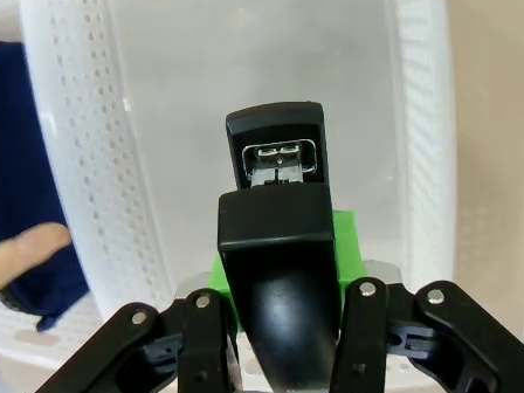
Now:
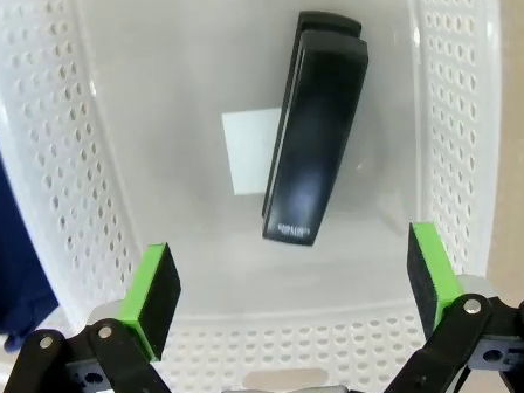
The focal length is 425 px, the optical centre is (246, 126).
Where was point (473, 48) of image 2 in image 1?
[431, 76]
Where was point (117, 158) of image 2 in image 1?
[144, 164]
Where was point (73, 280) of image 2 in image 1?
[100, 263]
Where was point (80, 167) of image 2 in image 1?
[112, 171]
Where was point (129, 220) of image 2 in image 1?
[151, 218]
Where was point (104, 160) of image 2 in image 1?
[133, 166]
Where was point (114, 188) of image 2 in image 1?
[140, 190]
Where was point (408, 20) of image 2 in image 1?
[390, 52]
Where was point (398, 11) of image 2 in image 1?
[381, 44]
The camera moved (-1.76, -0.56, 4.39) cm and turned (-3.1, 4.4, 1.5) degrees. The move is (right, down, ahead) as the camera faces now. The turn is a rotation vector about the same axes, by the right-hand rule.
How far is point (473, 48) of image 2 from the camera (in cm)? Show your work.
Match in image 1: (431, 76)
Lens distortion: too large to triangulate
Depth ≈ 15.5 cm
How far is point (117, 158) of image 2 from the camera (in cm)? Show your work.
Match in image 1: (144, 164)
Lens distortion: small
Without the rotation = (144, 164) rotated by (3.1, -4.4, -1.5) degrees = (110, 145)
Disparity in y = 145 − 158 = -13 px
Pixels from centre = 145 − 126 = 19 px
Depth = (focal length × move down − pixels from centre × move ahead) / disparity = (425 × (-0.56) − 19 × 4.39) / (-13) = (-238 − 83.41) / (-13) = -321.41 / (-13) = 24.7 cm
